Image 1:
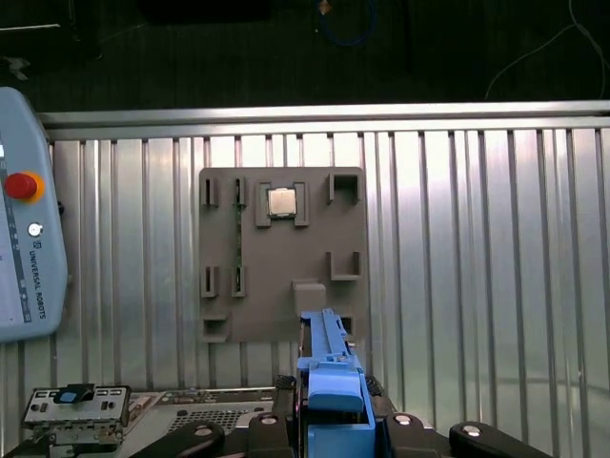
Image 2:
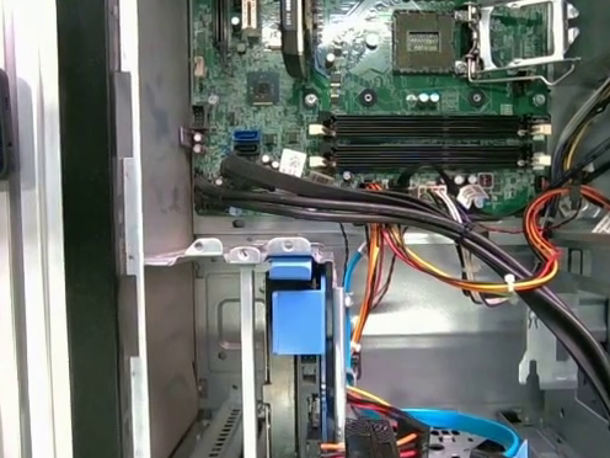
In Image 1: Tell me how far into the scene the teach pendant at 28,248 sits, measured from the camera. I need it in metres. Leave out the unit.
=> 0.433
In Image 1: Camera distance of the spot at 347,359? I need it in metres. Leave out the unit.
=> 0.145
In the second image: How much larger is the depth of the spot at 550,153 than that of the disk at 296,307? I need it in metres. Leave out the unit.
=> 0.135
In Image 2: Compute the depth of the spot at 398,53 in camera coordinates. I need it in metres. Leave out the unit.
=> 0.331
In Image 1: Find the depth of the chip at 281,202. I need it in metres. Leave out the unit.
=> 0.460
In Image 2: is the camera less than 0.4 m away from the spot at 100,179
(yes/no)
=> Yes
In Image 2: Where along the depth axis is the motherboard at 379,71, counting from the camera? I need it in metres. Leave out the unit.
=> 0.334
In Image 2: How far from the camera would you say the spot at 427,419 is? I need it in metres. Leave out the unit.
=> 0.238
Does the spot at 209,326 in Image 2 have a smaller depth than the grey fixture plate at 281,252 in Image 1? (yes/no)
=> Yes
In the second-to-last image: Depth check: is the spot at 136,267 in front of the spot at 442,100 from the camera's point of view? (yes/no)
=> Yes
